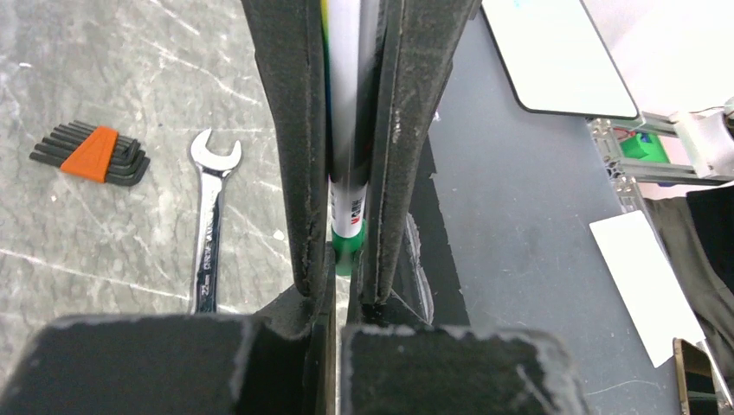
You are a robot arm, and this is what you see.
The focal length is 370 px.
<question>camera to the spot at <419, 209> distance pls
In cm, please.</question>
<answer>44.1 centimeters from the camera.</answer>
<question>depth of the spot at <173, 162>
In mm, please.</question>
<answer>Depth: 347 millimeters.</answer>
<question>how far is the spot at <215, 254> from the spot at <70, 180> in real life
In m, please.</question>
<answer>Estimated: 0.131 meters.</answer>
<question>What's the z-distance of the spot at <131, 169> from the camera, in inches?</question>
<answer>Somewhere near 12.7 inches.</answer>
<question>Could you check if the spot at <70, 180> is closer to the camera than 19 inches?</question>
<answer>yes</answer>
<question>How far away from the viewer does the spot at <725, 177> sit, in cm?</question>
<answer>Maybe 73.5 centimeters.</answer>
